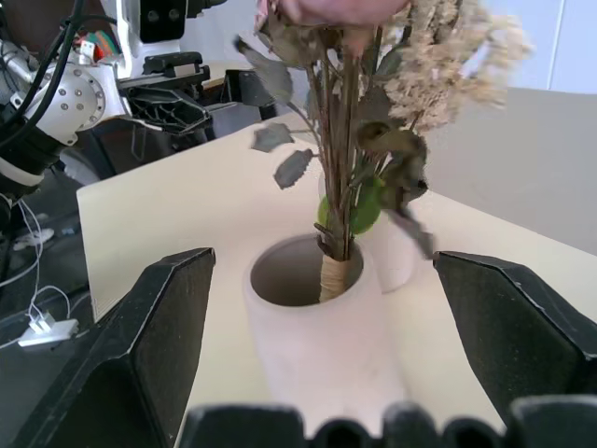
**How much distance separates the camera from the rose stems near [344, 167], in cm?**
16.3

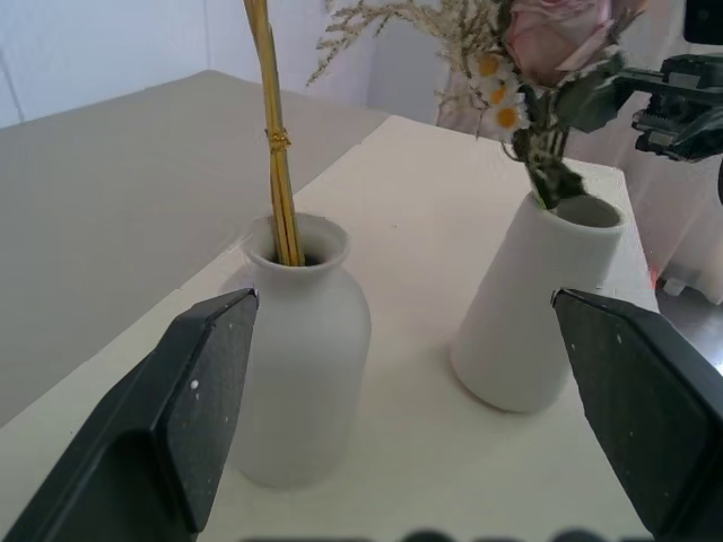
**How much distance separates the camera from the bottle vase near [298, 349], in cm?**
18.4

